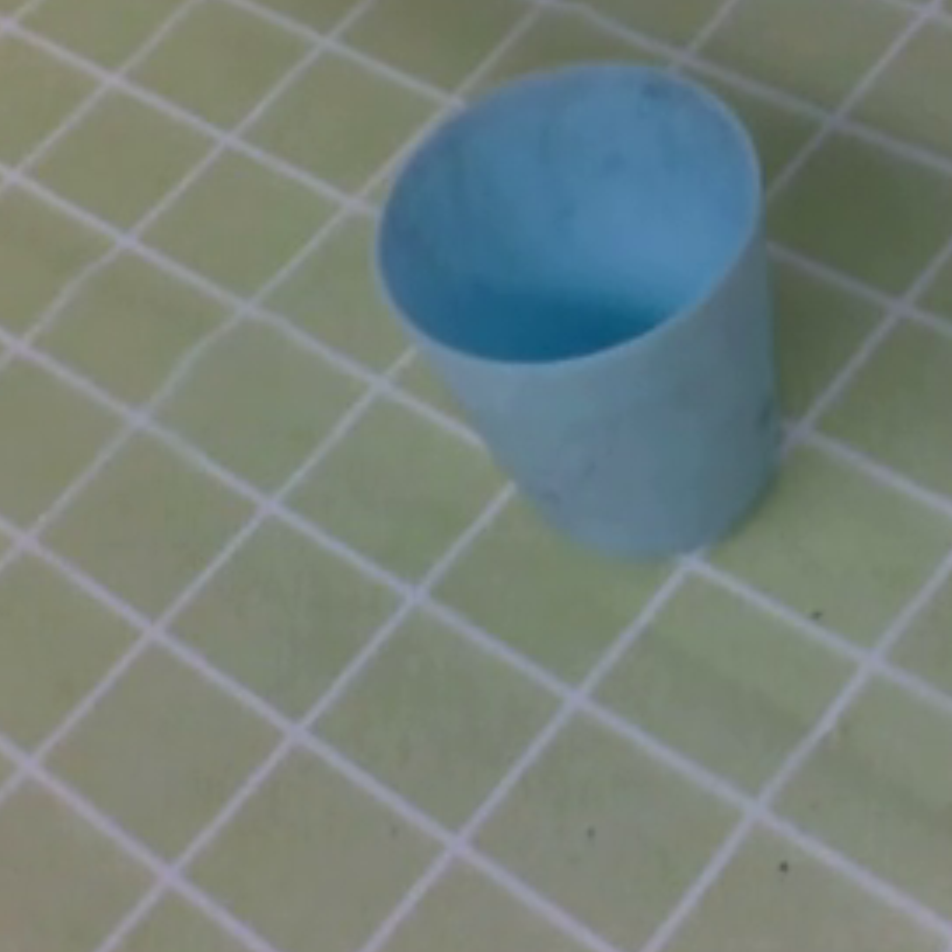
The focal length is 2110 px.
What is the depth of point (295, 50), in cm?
62.2
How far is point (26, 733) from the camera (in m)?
0.515
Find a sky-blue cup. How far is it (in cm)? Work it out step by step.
Position in the image: (572, 257)
Opposite edges: (557, 72), (596, 547)
Apparent span = √((596 - 557)² + (547 - 72)²) = 477 px
Actual span ≈ 11.1 cm
Depth = focal length · actual span / apparent span = 2110 · 11.1 / 477 = 49.1 cm
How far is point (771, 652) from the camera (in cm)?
47.2
